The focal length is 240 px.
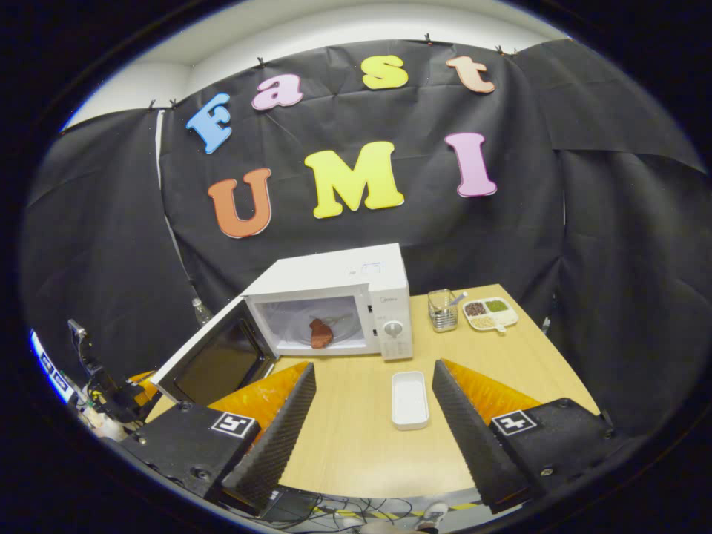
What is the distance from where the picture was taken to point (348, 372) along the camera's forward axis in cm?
55.5

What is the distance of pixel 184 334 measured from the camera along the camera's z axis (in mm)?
800

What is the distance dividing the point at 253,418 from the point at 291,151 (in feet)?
3.40

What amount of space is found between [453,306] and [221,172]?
1.12 m

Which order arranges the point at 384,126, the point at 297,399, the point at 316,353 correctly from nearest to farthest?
the point at 297,399 → the point at 316,353 → the point at 384,126

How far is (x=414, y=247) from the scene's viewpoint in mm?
941

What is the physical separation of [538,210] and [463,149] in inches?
17.69

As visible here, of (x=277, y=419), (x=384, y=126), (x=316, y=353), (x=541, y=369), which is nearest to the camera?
(x=277, y=419)

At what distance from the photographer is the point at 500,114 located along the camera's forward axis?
675 mm

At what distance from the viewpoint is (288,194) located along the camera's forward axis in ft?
3.04

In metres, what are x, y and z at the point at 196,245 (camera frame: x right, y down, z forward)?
(-0.795, -0.127, 0.987)

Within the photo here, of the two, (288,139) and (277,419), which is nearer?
(277,419)

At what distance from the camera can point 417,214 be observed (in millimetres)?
899

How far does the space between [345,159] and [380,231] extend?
0.37m

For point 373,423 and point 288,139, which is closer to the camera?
point 373,423

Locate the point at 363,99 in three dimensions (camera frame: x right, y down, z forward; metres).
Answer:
(0.021, -0.801, 0.763)

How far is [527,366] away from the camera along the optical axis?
1.342ft

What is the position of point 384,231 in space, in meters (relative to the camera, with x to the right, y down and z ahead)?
(0.113, -0.164, 0.941)

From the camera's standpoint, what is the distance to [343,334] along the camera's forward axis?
0.66 meters

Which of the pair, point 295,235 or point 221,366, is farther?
point 295,235

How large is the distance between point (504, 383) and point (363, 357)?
1.236 feet

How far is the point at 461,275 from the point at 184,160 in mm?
1473

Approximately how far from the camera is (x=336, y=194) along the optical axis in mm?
926
